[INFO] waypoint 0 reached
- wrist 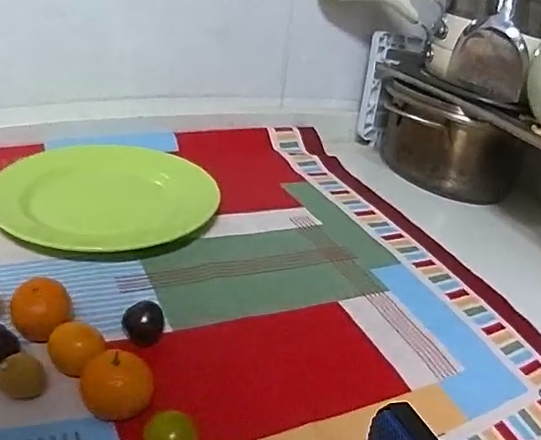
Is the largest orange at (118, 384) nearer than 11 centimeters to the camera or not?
no

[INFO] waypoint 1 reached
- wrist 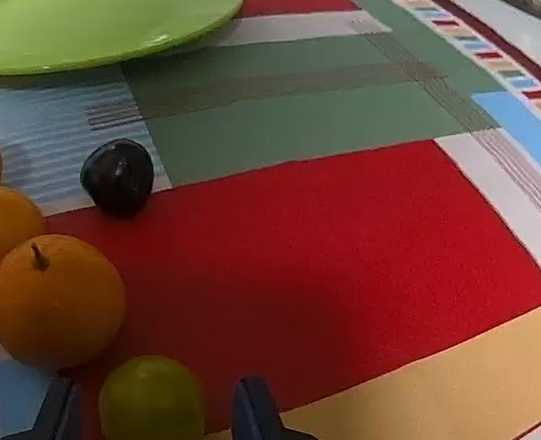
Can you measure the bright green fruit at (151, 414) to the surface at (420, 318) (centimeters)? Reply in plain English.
The direct distance between the bright green fruit at (151, 414) and the surface at (420, 318) works out to 10.0 centimeters.

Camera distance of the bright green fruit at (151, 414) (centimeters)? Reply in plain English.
From the lens, the bright green fruit at (151, 414) is about 11.7 centimeters away.

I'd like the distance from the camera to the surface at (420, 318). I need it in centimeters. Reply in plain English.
Looking through the camera, the surface at (420, 318) is about 17.4 centimeters away.

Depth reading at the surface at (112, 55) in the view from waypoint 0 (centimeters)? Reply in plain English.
Judging by eye, the surface at (112, 55) in the view from waypoint 0 is 56.4 centimeters from the camera.

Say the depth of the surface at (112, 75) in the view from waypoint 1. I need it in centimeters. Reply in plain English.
The distance between the lens and the surface at (112, 75) in the view from waypoint 1 is 26.4 centimeters.

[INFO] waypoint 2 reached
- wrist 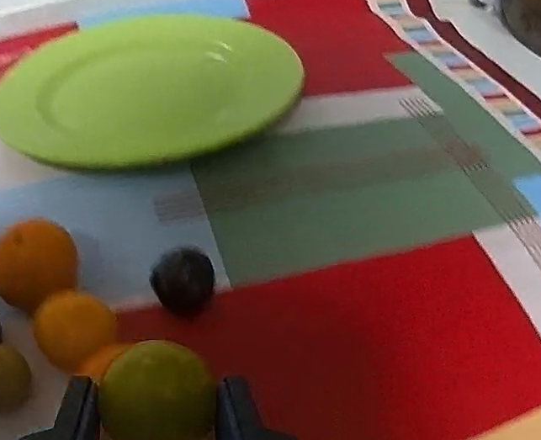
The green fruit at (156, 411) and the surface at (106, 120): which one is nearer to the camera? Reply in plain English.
Between the surface at (106, 120) and the green fruit at (156, 411), the nearer to the camera turns out to be the green fruit at (156, 411).

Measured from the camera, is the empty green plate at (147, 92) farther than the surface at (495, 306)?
yes

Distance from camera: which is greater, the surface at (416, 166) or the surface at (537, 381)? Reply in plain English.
Comparing how far the surface at (416, 166) and the surface at (537, 381) are from the camera, the farther is the surface at (416, 166).

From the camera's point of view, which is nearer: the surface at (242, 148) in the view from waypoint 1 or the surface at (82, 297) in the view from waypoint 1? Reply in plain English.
In the comparison between the surface at (242, 148) in the view from waypoint 1 and the surface at (82, 297) in the view from waypoint 1, the closer to the camera is the surface at (82, 297) in the view from waypoint 1.

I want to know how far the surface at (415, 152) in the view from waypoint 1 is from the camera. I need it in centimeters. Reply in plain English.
The distance between the lens and the surface at (415, 152) in the view from waypoint 1 is 24.1 centimeters.

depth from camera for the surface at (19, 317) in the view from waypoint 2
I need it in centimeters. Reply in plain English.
The camera's distance to the surface at (19, 317) in the view from waypoint 2 comes out to 21.1 centimeters.

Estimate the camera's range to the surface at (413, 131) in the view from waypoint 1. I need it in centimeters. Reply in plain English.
The surface at (413, 131) in the view from waypoint 1 lies at roughly 25.3 centimeters from the camera.

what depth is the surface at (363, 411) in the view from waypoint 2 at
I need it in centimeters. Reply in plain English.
Along the camera's viewing axis, the surface at (363, 411) in the view from waypoint 2 is 18.9 centimeters out.

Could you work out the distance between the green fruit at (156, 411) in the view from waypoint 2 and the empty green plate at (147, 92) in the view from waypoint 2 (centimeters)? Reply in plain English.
The green fruit at (156, 411) in the view from waypoint 2 and the empty green plate at (147, 92) in the view from waypoint 2 are 28.8 centimeters apart.

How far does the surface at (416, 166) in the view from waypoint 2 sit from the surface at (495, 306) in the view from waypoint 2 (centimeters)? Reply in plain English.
Taking depth into account, the surface at (495, 306) in the view from waypoint 2 and the surface at (416, 166) in the view from waypoint 2 are 10.6 centimeters apart.

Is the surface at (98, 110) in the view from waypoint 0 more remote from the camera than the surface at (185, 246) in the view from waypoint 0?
yes

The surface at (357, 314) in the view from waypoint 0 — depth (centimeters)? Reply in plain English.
The camera sees the surface at (357, 314) in the view from waypoint 0 at a depth of 38.9 centimeters.

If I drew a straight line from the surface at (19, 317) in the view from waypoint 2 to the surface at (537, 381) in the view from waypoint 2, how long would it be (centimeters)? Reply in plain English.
The Euclidean distance from the surface at (19, 317) in the view from waypoint 2 to the surface at (537, 381) in the view from waypoint 2 measures 23.5 centimeters.

